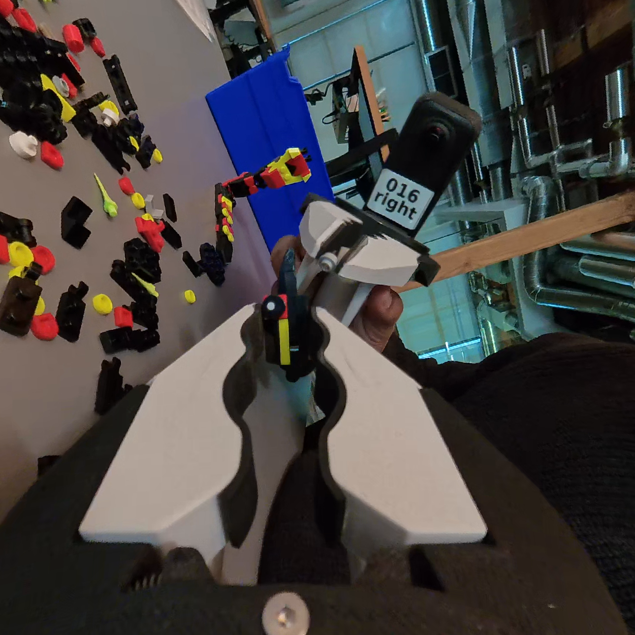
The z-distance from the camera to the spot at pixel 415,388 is 3.8 in.
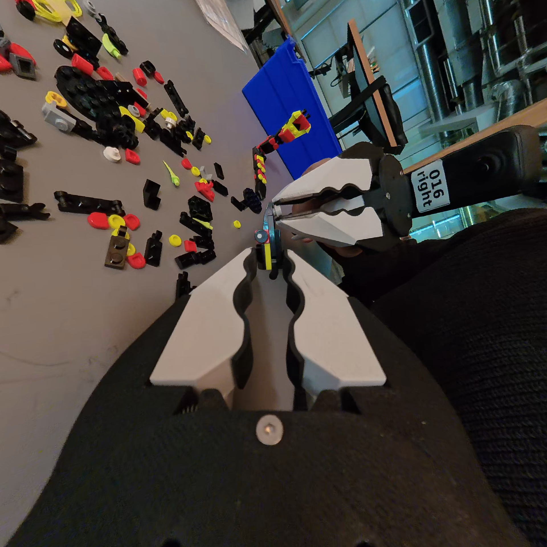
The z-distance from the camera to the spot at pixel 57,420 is 3.2 in.
